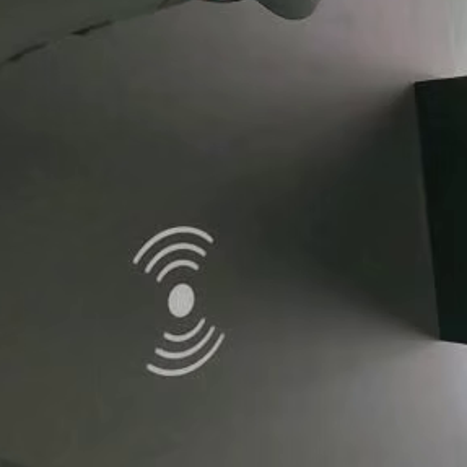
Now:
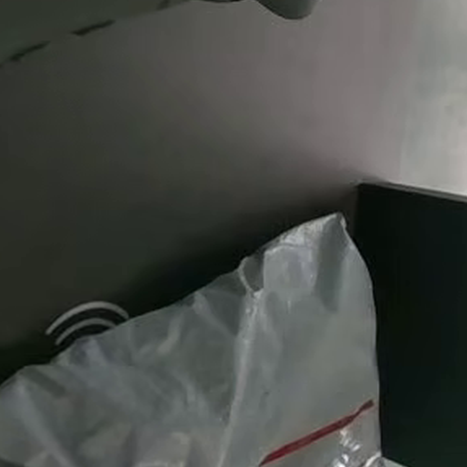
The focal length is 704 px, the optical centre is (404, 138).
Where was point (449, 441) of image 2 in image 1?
out of view
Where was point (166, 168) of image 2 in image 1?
[214, 86]
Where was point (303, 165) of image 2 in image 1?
[352, 72]
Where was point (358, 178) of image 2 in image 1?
[411, 78]
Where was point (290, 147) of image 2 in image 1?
[335, 55]
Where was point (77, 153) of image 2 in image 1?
[119, 77]
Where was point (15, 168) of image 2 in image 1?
[60, 96]
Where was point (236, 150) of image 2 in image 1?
[281, 62]
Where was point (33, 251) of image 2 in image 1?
[99, 179]
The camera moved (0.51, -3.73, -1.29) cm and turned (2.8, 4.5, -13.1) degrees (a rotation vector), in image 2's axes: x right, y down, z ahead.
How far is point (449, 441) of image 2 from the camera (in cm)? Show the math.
Same point in image 1: out of view, so can't triangulate
Depth by eye ≈ 35.1 cm
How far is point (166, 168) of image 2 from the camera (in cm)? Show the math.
Same point in image 1: (214, 86)
Lens distortion: small
Without the rotation = (214, 86) rotated by (-2.8, -4.5, 13.1) degrees = (168, 70)
Shift in y = 70 − 168 = -98 px
Pixels from centre = 70 − 138 = -68 px
Depth = (focal length × move down − pixels from centre × move ahead) ÷ shift = (704 × (-3.73) − (-68) × (-1.29)) ÷ (-98) = (-2625.92 − 87.72) ÷ (-98) = -2713.64 ÷ (-98) = 27.7 cm
